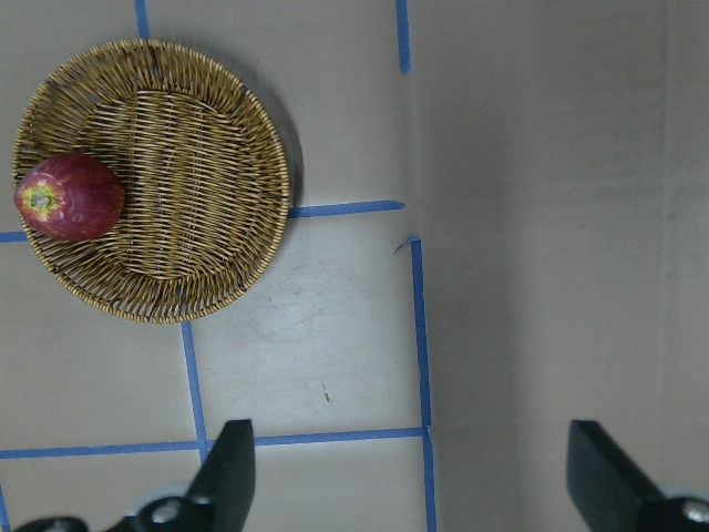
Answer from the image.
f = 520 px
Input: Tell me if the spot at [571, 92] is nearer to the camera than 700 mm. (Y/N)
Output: Y
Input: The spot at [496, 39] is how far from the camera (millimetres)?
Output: 469 mm
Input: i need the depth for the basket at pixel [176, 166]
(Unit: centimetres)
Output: 49.1 cm
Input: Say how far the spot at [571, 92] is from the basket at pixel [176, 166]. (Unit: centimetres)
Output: 37.5 cm
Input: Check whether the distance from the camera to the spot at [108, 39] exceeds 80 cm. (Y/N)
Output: N
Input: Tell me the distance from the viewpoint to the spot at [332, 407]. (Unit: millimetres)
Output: 545 mm
